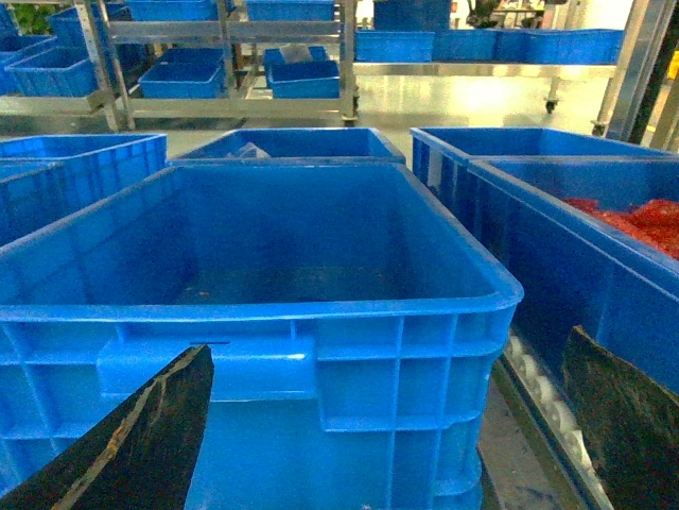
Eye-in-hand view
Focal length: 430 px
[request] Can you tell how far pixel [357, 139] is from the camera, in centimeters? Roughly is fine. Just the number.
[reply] 100
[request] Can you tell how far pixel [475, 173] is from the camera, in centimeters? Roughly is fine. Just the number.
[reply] 56
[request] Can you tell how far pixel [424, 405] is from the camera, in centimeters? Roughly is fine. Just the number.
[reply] 23
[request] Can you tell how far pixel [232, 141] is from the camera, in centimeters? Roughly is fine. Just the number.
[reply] 94
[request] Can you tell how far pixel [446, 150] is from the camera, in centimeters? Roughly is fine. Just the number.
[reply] 72
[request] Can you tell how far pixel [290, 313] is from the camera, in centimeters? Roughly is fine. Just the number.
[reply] 19
